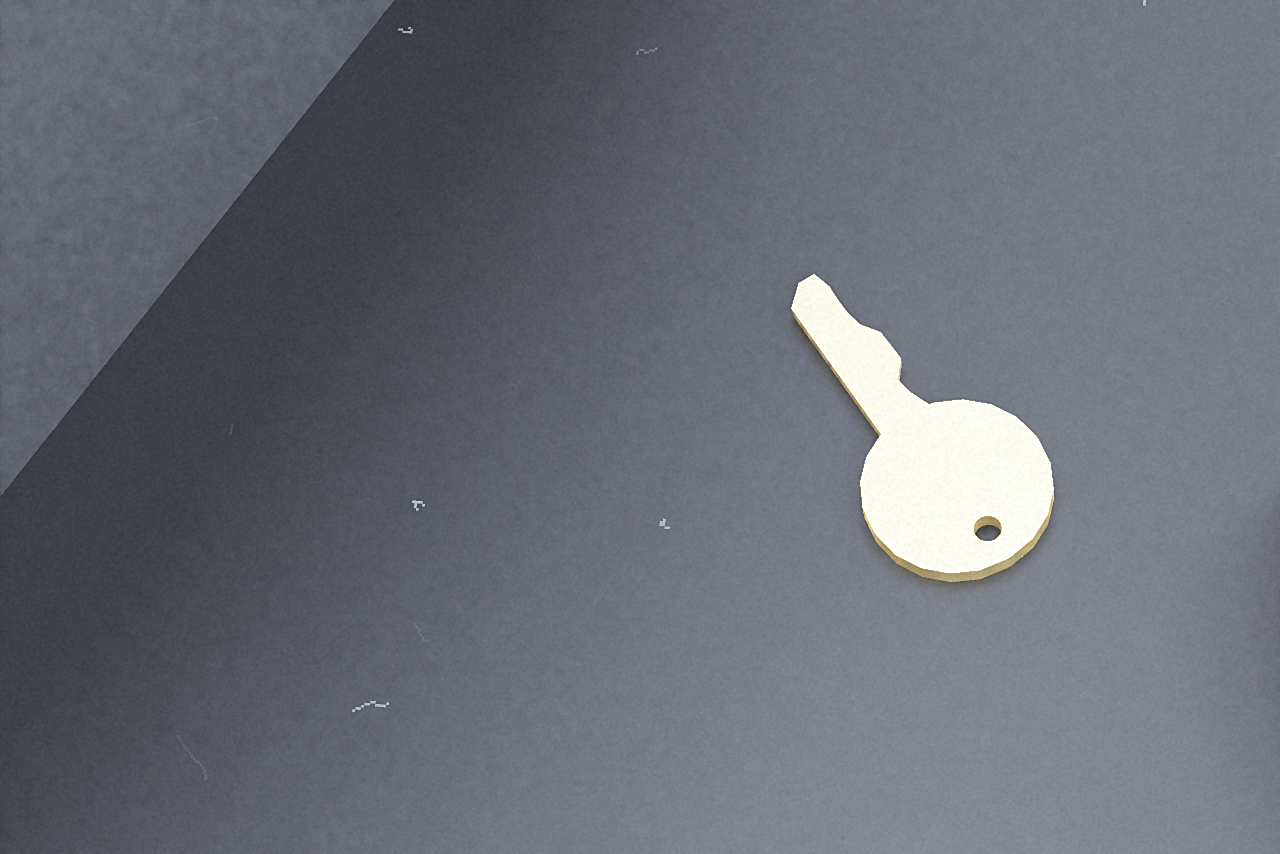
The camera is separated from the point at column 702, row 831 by 0.484m.
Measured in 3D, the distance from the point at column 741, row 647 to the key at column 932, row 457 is 0.038m.
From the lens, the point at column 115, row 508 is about 0.519m away.
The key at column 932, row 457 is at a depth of 0.502m.
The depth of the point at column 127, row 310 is 0.528m.
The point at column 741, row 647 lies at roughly 0.496m from the camera.
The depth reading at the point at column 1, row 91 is 0.473m.
